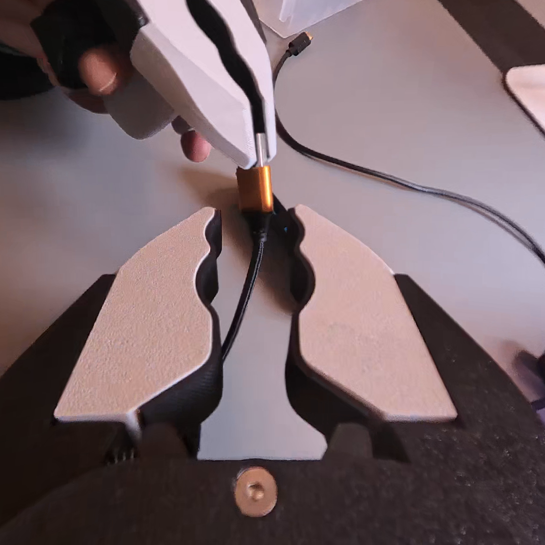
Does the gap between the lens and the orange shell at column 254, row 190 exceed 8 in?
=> no
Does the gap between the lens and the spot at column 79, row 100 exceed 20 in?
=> no
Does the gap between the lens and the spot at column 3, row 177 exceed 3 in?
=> yes
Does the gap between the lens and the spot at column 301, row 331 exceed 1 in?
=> yes
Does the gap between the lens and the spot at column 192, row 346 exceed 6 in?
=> no
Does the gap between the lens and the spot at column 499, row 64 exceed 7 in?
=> yes
